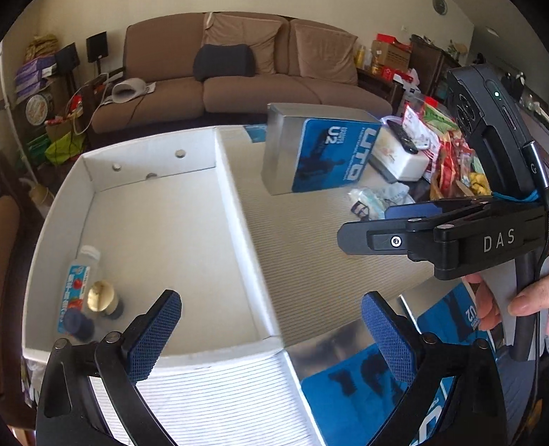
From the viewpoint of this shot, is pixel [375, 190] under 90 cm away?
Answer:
Yes.
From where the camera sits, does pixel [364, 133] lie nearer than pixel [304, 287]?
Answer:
No.
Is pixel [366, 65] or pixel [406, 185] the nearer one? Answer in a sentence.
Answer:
Pixel [406, 185] is closest.
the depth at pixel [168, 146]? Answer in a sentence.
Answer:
The camera is 38.6 cm from pixel [168, 146].
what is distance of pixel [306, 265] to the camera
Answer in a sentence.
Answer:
The camera is 34.6 cm from pixel [306, 265].
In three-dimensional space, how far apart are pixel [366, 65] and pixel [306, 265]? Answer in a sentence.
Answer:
The distance is about 224.1 cm.
